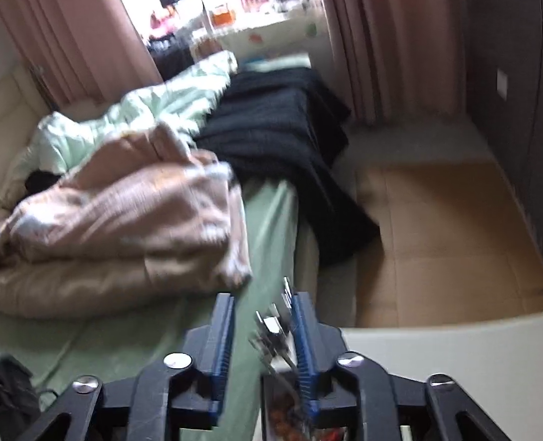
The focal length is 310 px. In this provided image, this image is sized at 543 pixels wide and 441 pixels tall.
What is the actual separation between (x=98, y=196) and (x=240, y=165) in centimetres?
31.0

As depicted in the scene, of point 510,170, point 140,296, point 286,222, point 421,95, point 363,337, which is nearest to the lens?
point 363,337

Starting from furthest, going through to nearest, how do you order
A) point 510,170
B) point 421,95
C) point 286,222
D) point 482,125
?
point 421,95, point 482,125, point 510,170, point 286,222

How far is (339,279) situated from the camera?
0.939 metres

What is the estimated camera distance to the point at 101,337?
1.544 ft

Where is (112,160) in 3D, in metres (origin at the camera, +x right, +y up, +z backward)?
(-0.364, 0.140, -0.630)

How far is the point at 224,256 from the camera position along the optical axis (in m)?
0.504

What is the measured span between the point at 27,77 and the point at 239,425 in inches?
91.77

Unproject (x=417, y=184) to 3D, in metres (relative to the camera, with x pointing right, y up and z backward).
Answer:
(0.584, 0.144, -1.131)

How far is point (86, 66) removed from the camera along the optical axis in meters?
1.449

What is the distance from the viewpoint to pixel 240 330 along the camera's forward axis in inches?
17.02

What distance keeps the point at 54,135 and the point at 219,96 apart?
628mm

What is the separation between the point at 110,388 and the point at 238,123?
0.829 metres

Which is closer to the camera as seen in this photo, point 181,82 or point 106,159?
point 106,159

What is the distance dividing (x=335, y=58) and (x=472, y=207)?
0.872 meters

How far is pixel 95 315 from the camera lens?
49.8 cm

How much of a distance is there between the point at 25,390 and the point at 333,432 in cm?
31.1

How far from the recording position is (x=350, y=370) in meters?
0.069

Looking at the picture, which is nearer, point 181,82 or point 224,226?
point 224,226

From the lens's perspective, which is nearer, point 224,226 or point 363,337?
point 363,337

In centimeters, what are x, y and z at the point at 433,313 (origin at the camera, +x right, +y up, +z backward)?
(46.2, -26.2, -75.9)

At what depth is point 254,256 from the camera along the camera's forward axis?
0.530 meters

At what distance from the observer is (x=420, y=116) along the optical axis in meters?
1.416
